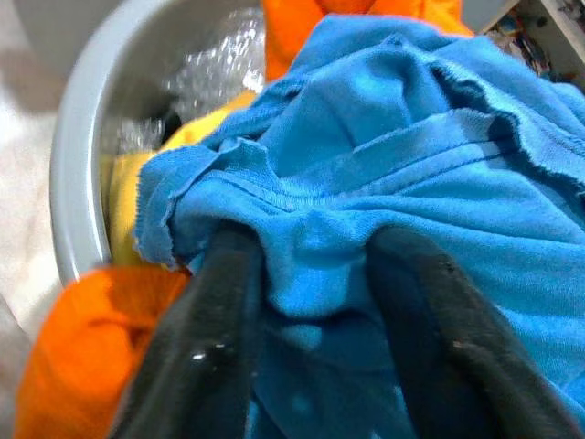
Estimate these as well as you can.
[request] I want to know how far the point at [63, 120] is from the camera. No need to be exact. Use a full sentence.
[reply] The point at [63, 120] sits 14 cm from the camera.
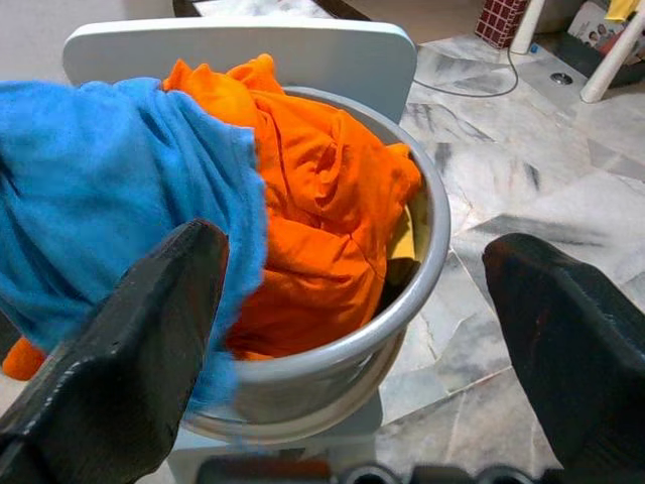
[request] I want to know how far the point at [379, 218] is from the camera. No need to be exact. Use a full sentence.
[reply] The point at [379, 218] sits 31 cm from the camera.
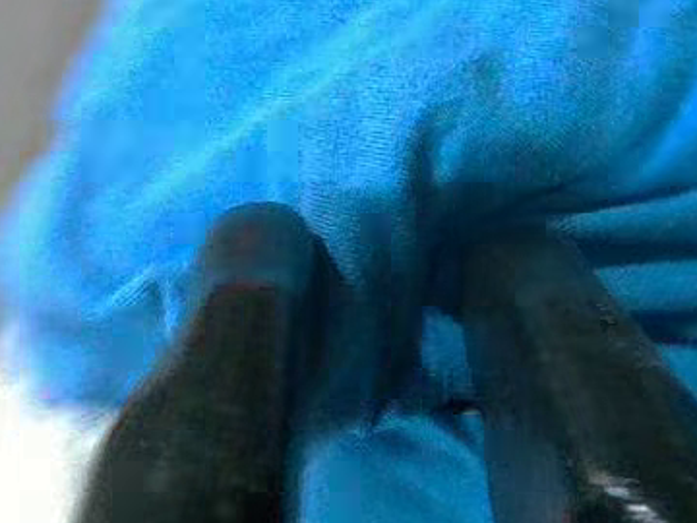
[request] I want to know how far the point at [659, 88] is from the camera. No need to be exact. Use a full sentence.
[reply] The point at [659, 88] sits 9 cm from the camera.
